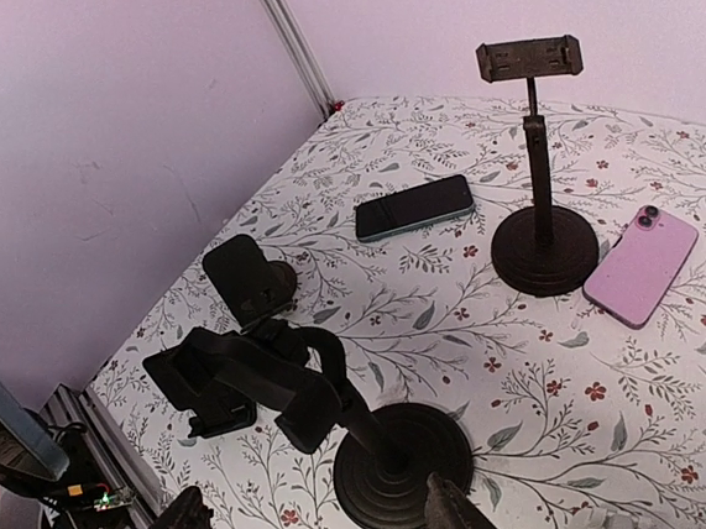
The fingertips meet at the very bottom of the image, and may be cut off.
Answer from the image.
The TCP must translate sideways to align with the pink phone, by 28.5 cm right.
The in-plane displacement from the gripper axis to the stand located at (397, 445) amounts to 6.0 cm right and 13.4 cm down.
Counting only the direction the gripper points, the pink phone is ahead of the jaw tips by 21.4 cm.
